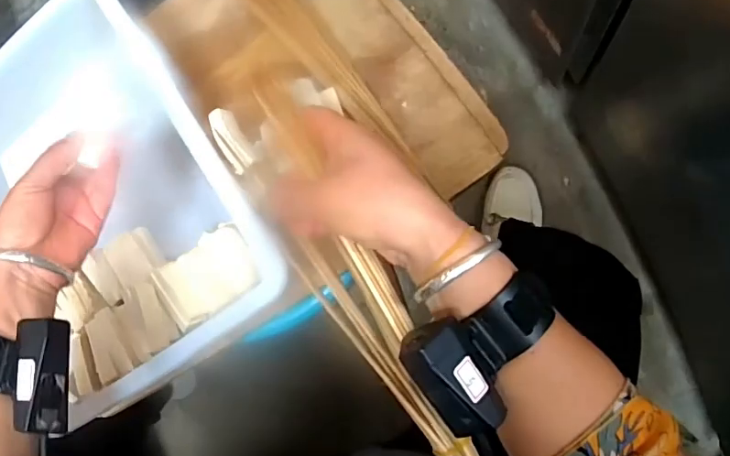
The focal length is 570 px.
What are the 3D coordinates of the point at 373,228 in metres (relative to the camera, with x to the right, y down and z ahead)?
(0.005, 0.000, 0.323)

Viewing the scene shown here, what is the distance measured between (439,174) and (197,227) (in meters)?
0.227

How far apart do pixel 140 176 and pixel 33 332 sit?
0.808 ft

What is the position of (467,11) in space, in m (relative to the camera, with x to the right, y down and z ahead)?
(0.185, -0.357, 0.894)

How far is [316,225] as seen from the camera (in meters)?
0.356

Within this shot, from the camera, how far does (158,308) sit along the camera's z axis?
0.433 metres

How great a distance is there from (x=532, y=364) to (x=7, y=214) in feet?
1.114

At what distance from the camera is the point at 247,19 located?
20.52 inches

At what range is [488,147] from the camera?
48.3 cm

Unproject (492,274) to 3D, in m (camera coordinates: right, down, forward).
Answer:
(0.072, 0.026, 0.311)

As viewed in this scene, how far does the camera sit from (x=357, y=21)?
499mm

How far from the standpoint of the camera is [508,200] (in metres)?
0.790

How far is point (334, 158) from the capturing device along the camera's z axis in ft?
1.101

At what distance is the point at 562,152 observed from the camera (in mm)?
840

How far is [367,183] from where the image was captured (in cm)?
31.8
